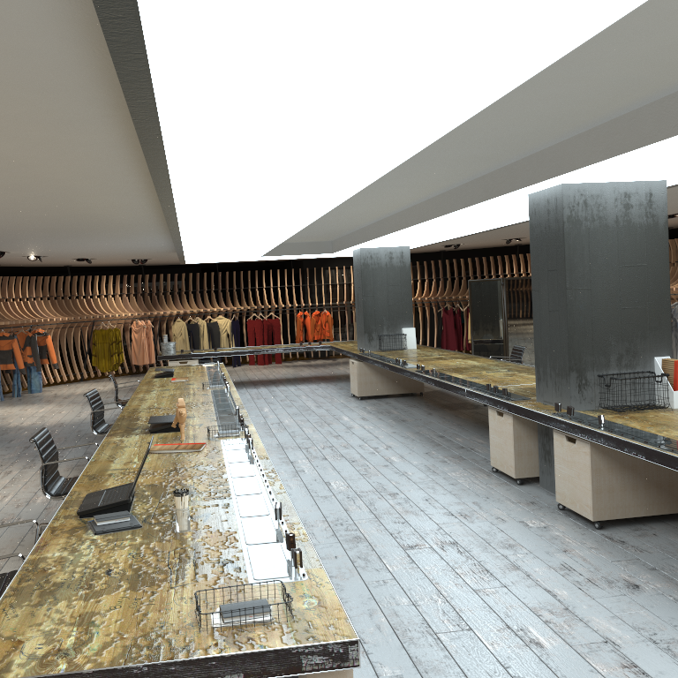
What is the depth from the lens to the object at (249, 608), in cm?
250.9
